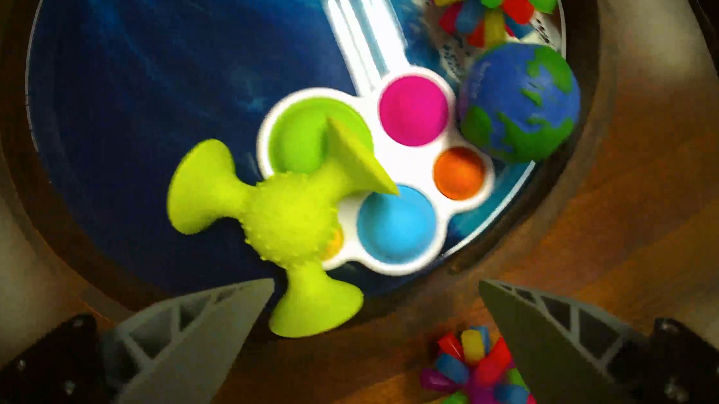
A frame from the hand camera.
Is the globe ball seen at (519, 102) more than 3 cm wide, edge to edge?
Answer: Yes
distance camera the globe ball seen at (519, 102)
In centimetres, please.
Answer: Around 14.0 cm.
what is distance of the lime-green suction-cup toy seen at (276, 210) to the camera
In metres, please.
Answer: Somewhere near 0.135 m.
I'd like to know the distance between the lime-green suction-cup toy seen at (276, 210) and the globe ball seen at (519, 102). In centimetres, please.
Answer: Approximately 12.1 cm.
